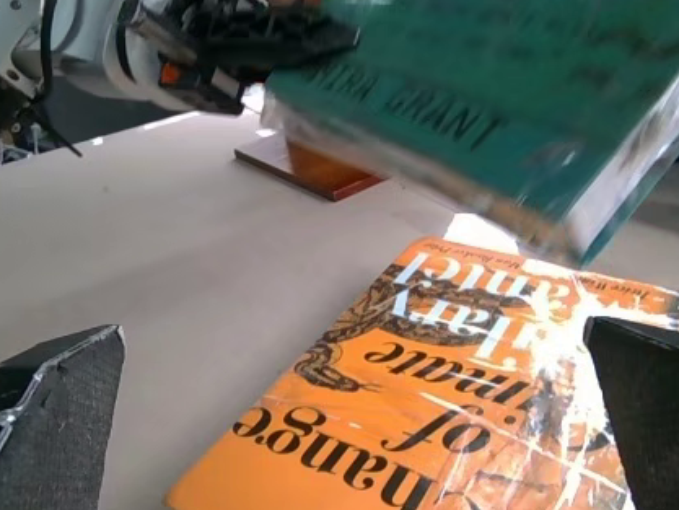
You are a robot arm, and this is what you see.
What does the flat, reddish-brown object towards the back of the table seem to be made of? It seems to be made of polished or varnished wood.
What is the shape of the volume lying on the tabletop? Rectangular, with a flat cover
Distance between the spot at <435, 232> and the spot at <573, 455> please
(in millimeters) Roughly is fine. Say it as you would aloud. Two hundred twenty-eight millimetres
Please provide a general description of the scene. An orange book with a snake illustrated on its cover lies on a pale tabletop, while a green book is held above it by a robotic gripper at the top of the view. A flat, reddish-brown object rests farther back on the table. Dark gripper fingers are visible at the left and right edges.
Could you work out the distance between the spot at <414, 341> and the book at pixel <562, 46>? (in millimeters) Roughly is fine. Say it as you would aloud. One hundred fifty-one millimetres
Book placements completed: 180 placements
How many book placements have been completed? A total of 180 book placements have been completed.
